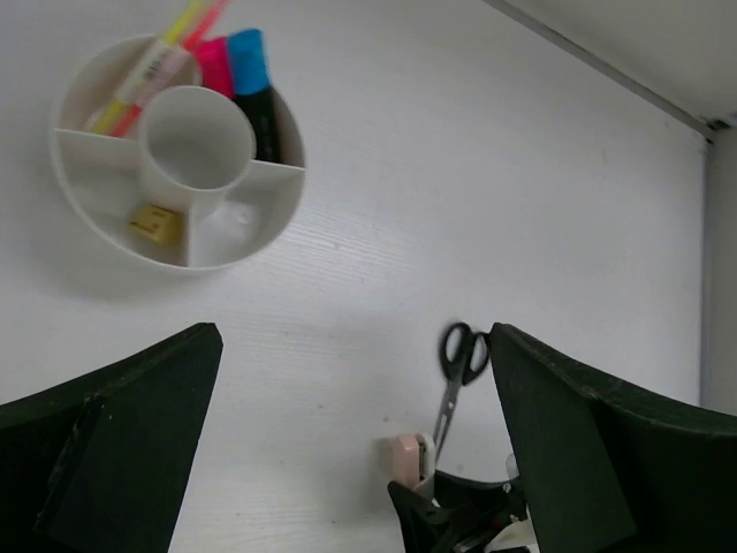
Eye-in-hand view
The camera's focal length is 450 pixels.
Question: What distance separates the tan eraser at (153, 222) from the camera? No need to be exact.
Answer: 297 mm

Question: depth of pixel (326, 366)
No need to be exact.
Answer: 413 mm

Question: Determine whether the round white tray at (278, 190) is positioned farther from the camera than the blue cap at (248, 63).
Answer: yes

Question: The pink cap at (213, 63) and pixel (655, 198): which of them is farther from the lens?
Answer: pixel (655, 198)

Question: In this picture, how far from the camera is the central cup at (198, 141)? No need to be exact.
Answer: 283 mm

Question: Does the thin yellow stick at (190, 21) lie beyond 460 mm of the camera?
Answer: no

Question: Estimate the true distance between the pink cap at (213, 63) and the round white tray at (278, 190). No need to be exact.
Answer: 92 mm

